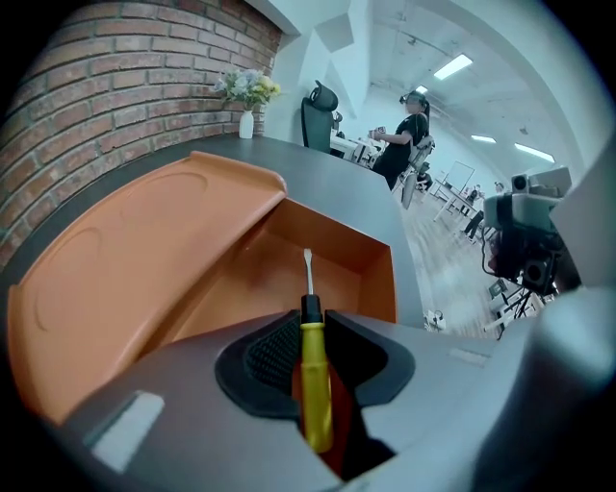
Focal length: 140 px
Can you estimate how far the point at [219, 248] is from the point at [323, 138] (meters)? 1.139
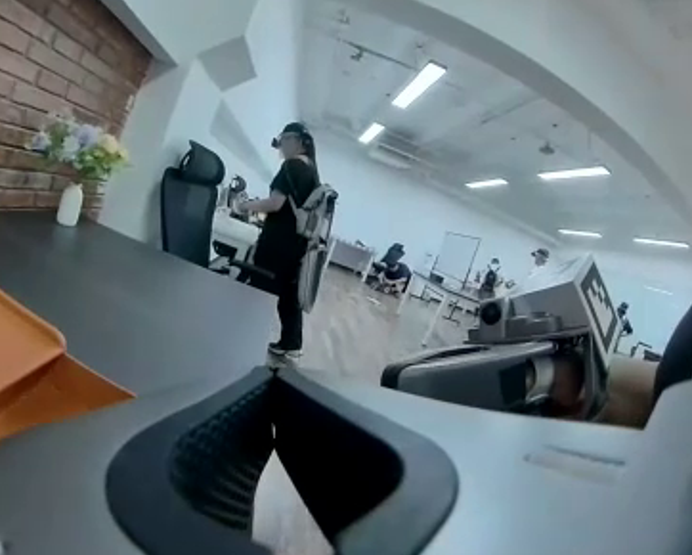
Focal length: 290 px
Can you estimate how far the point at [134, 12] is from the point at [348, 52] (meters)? 2.939
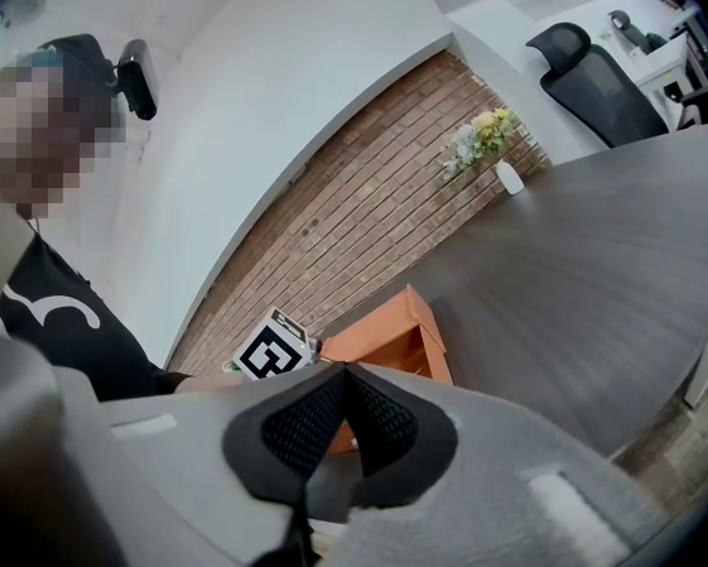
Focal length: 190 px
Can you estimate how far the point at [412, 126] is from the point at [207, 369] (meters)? 2.374
